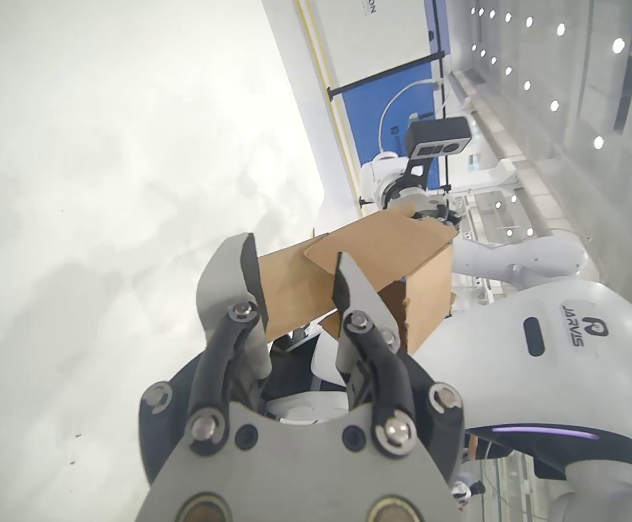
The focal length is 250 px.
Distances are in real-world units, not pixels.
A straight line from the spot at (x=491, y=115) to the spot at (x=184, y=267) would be 7.7 metres long.
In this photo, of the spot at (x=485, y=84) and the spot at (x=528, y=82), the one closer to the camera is the spot at (x=528, y=82).
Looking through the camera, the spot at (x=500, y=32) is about 5.1 metres away.
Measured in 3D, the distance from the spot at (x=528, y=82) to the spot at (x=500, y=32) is 1.4 metres.
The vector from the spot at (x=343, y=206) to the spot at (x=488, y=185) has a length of 4.5 metres.
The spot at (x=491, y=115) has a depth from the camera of 5.8 metres.
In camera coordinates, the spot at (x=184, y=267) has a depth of 0.3 metres.
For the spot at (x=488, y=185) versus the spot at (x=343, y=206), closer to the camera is the spot at (x=343, y=206).
